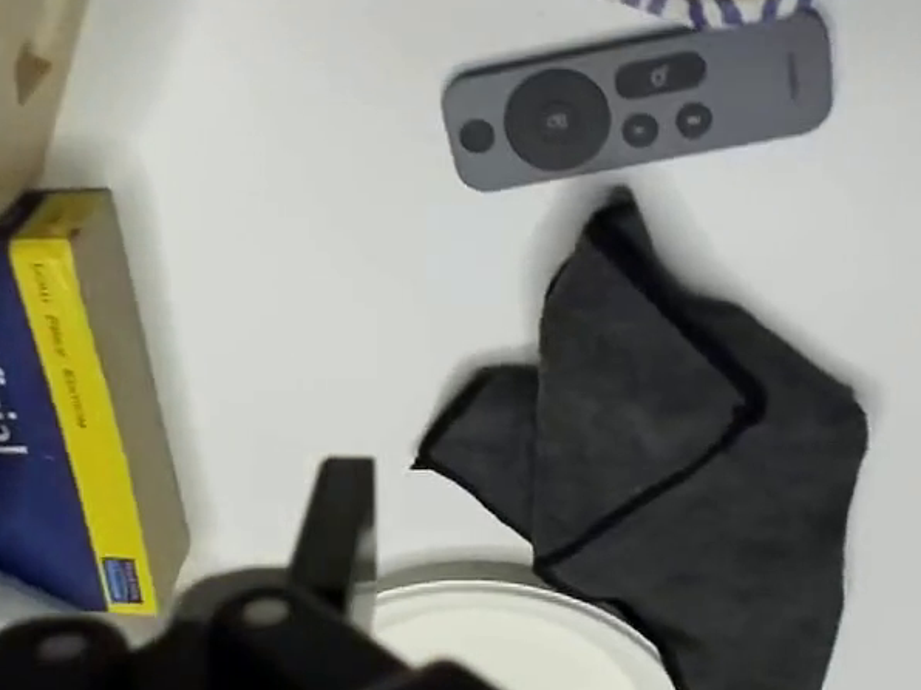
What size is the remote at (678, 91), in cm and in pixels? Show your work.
True size ≈ 14.2 cm
Opposite edges: (447, 136), (833, 62)
Apparent size = √((833 - 447)² + (136 - 62)²) = 393 px
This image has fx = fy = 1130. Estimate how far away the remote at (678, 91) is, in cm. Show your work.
Distance = focal length · true size / apparent size = 1130 · 14.2 / 393 = 40.8 cm
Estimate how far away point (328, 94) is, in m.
0.43
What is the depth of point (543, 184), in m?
0.44
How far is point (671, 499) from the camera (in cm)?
46.6
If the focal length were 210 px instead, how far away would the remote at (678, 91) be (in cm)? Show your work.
Distance = focal length · true size / apparent size = 210 · 14.2 / 393 = 7.6 cm
